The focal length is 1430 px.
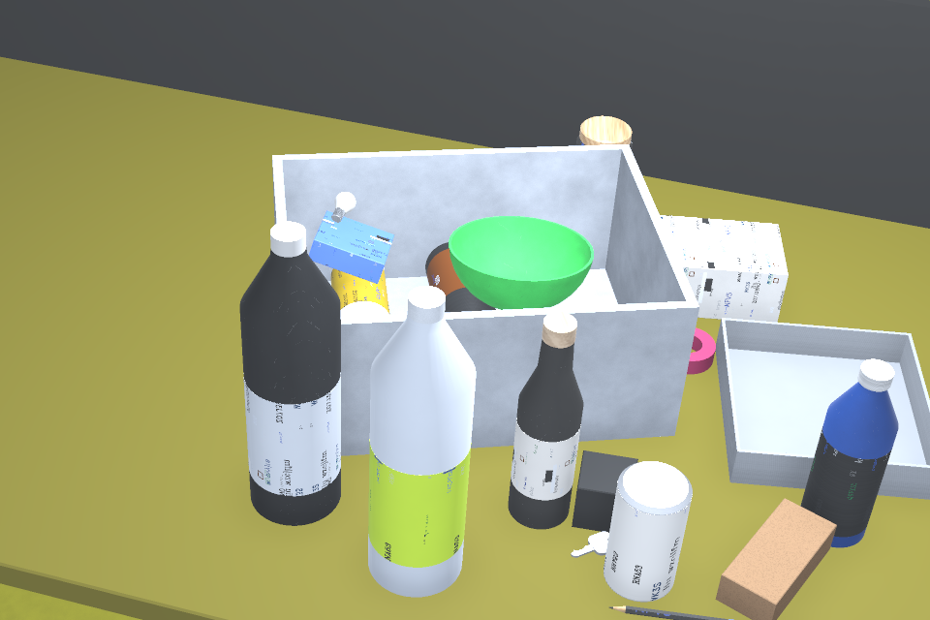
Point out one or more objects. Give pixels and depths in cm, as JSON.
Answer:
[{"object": "bottle", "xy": [292, 384], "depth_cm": 125.3}]

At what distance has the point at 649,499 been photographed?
1244mm

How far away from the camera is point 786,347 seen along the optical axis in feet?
5.24

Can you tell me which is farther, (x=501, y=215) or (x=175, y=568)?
(x=501, y=215)

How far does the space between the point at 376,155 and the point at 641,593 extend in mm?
569

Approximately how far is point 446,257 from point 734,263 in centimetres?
32.6

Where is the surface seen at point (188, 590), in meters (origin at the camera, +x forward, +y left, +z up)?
(1.294, 0.250, -0.254)

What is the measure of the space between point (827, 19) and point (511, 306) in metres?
0.59

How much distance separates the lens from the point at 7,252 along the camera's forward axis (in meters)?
1.68

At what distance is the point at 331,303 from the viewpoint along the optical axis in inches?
48.87

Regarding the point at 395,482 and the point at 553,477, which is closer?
the point at 395,482

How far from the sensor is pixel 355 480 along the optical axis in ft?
4.64

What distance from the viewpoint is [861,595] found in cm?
133.1

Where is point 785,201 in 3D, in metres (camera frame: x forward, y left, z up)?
(1.903, -0.426, 0.145)

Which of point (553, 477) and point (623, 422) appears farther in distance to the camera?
point (623, 422)

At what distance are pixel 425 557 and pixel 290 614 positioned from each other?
0.435 feet

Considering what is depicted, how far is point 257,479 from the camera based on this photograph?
52.94 inches

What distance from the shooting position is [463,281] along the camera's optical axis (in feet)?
4.88
